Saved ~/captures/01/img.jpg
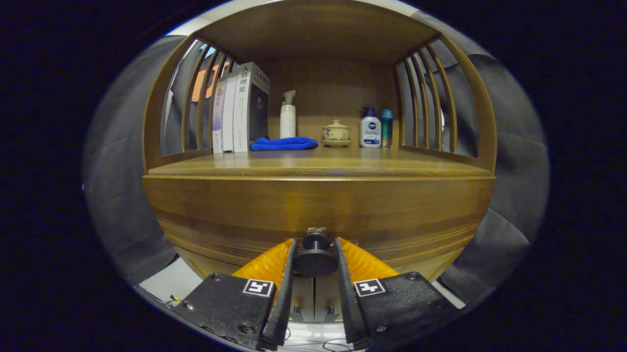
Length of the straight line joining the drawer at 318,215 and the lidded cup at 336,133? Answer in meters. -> Approx. 0.311 m
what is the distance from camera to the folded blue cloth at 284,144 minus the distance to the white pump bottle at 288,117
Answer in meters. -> Approx. -0.068 m
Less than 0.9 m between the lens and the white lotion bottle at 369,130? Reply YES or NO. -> YES
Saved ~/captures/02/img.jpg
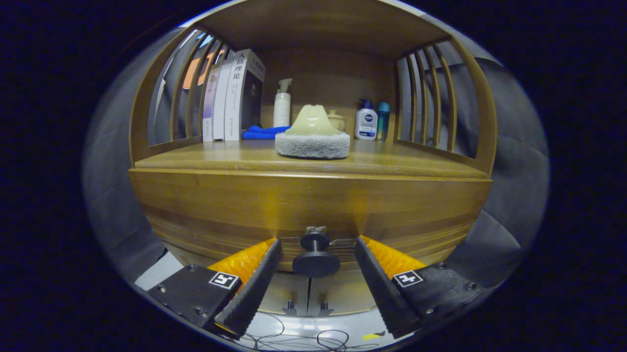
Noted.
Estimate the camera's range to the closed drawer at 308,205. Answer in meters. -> Approx. 0.122 m
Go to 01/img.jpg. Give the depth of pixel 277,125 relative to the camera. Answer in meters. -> Approx. 0.459 m
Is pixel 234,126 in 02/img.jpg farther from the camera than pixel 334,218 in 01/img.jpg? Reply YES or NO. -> YES
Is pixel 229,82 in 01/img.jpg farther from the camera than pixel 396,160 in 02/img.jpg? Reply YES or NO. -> YES
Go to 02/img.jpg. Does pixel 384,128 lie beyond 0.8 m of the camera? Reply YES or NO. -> NO
